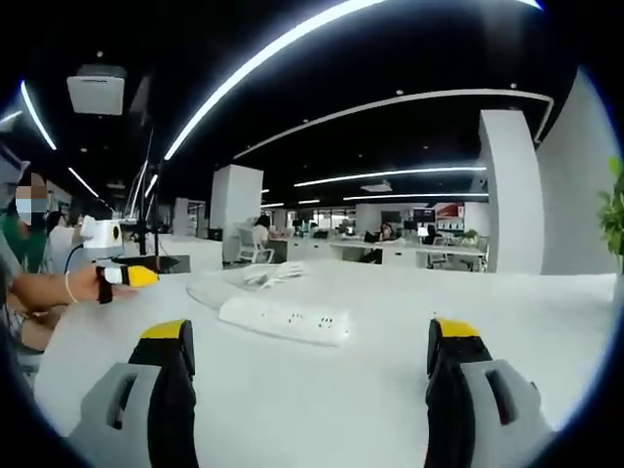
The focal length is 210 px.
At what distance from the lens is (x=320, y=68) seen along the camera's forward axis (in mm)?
1879

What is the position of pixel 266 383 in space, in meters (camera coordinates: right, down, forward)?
(-0.046, 0.161, 0.175)

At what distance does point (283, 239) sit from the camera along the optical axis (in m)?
3.567

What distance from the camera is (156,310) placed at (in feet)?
0.982

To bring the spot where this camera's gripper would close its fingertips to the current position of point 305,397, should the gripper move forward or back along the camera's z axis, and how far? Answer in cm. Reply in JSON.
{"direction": "forward", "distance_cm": 3.0}

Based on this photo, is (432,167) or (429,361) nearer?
(429,361)

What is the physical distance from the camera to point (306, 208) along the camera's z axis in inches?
211.50

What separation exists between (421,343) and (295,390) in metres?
0.189

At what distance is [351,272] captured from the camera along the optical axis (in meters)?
0.804

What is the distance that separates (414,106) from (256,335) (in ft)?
10.448

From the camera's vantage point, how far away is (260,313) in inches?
12.25

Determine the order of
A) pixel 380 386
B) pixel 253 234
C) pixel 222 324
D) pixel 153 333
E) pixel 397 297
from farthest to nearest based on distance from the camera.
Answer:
pixel 253 234, pixel 397 297, pixel 222 324, pixel 380 386, pixel 153 333

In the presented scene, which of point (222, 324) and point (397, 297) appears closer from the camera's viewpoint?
point (222, 324)

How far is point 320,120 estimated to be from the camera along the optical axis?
297.2 cm

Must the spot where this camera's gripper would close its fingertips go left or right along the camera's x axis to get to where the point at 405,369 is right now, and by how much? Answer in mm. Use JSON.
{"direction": "right", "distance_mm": 102}

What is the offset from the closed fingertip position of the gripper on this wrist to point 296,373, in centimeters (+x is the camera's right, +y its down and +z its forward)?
(-2.6, 10.7, 7.1)

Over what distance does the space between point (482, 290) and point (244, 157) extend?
203.95 inches

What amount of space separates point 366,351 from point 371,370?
0.042 m

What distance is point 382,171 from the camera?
446.8 cm

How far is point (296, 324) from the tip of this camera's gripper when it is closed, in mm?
174

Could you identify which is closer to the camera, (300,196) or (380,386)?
(380,386)

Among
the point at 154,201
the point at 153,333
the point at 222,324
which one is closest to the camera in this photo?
the point at 153,333

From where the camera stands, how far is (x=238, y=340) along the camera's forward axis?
0.863ft

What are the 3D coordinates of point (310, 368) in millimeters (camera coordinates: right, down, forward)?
(1, 161, 210)

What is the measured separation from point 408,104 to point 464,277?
8.790 feet

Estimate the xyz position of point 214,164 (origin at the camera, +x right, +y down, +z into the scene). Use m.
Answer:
(-2.556, -1.855, 4.872)

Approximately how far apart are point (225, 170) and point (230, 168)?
209 mm
